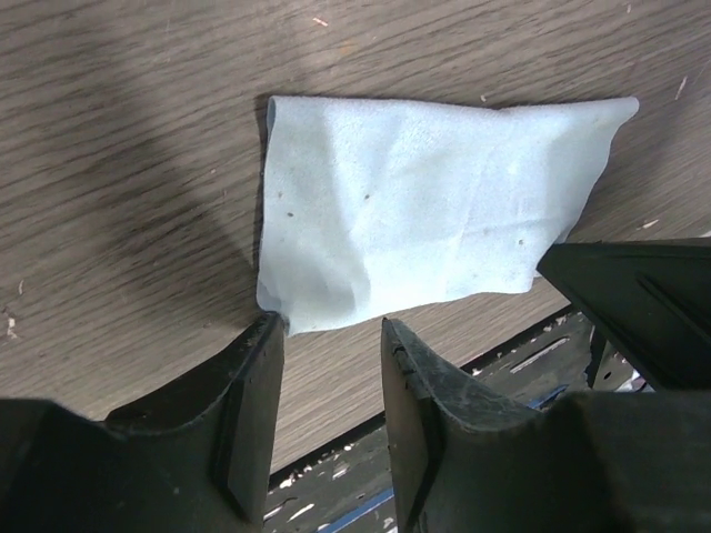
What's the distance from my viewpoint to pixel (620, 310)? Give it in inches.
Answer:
7.0
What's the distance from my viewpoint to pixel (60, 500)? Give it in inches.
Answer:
1.4
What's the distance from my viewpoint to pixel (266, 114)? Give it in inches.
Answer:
4.4
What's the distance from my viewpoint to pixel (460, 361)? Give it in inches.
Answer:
8.6
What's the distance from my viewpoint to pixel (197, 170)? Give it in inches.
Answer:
4.4
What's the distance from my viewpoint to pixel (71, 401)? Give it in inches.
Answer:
5.1
